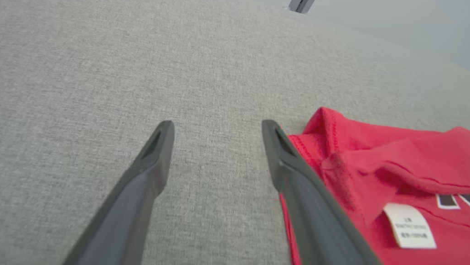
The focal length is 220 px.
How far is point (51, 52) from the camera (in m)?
0.174
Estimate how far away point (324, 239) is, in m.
0.057
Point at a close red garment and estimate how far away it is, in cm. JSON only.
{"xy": [443, 172], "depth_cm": 16.9}
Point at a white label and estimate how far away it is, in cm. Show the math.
Position in the image: (413, 234)
Opposite edges: (400, 204), (418, 248)
Span in the image = sqrt((418 - 400)^2 + (248 - 204)^2) = 48 px
Real span: about 2.7 cm
Distance from the camera = focal length * real span / span in the image = 220 * 2.7 / 48 = 12.4 cm
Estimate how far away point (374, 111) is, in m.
0.225
